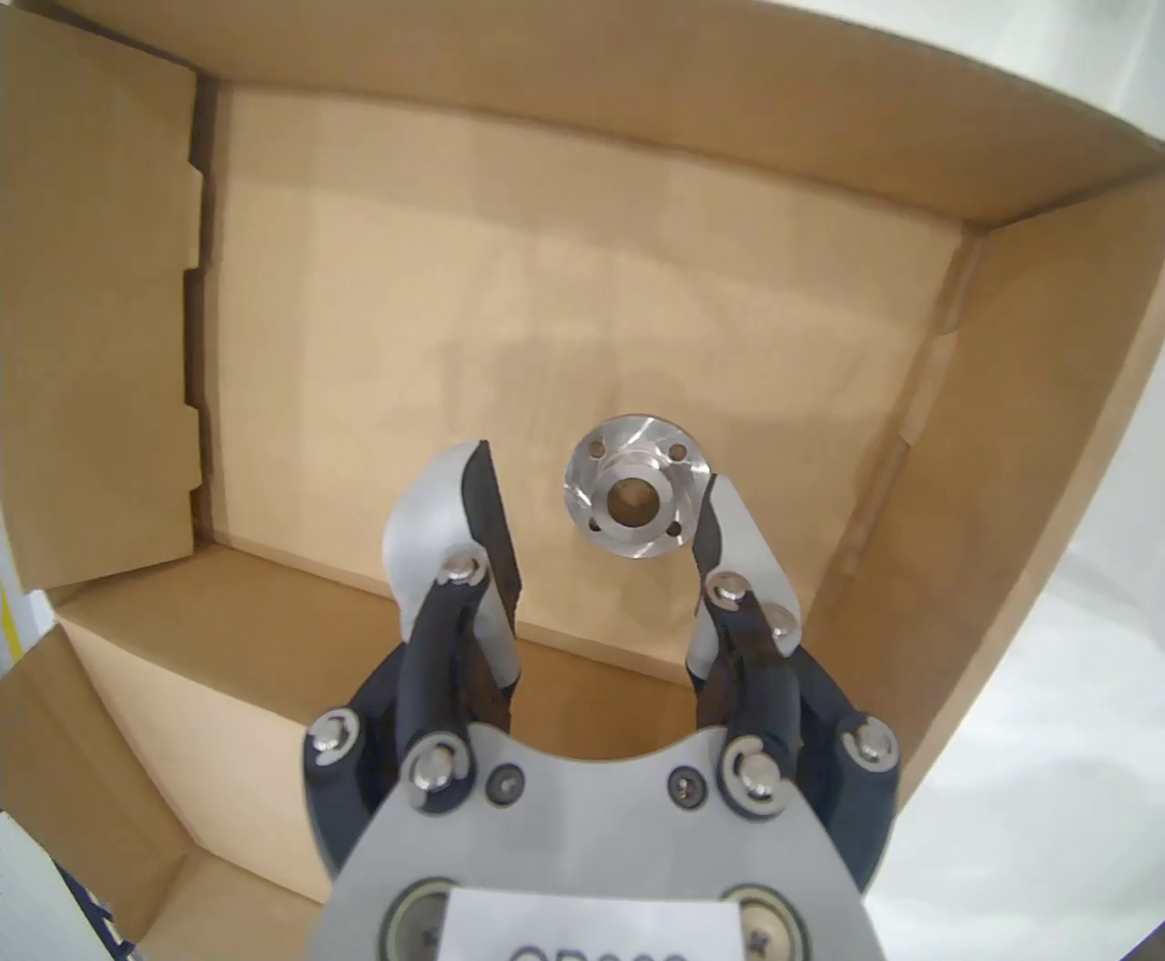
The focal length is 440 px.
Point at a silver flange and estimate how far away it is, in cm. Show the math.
Pixel: (630, 494)
Edges: (615, 553), (654, 416)
Apparent size = sqrt((654 - 615)^2 + (553 - 416)^2) = 142 px
True size: about 5.2 cm
Depth = focal length * true size / apparent size = 440 * 5.2 / 142 = 16.1 cm
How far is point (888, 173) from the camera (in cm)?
12.0
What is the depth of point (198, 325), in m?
0.176
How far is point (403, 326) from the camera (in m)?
0.166
